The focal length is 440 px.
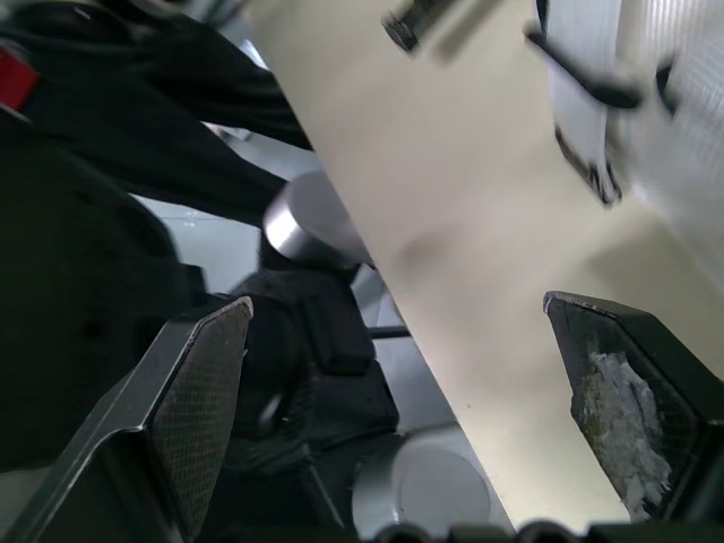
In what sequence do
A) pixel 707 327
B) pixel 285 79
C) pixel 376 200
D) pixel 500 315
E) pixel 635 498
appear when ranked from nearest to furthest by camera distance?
pixel 635 498 < pixel 707 327 < pixel 500 315 < pixel 376 200 < pixel 285 79

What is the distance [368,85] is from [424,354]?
0.407 feet

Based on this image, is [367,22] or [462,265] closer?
[462,265]

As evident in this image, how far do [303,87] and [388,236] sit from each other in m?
0.106

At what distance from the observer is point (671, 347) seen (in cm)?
6.9

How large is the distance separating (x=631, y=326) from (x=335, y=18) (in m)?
0.214

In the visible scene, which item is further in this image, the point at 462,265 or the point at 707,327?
the point at 462,265

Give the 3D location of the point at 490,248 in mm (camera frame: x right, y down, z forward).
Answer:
(43, -8, 148)

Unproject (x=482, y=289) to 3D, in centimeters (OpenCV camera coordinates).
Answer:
(4.0, 0.5, 14.7)

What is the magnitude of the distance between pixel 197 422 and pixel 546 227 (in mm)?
114

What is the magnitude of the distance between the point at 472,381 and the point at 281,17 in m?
0.231

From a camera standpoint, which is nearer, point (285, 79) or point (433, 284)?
point (433, 284)

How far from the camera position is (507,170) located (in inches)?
5.91

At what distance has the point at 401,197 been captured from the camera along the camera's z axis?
0.578ft

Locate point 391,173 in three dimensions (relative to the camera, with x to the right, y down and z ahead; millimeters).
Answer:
(12, -41, 182)

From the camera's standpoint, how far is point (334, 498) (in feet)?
0.867

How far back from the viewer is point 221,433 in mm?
84

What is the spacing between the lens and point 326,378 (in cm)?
27.5

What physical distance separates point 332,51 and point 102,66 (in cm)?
13.6

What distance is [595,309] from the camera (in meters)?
0.082

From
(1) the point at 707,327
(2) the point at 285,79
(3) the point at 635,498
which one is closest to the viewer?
(3) the point at 635,498

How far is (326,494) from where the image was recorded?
26.5 cm

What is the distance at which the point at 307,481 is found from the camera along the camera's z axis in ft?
0.893
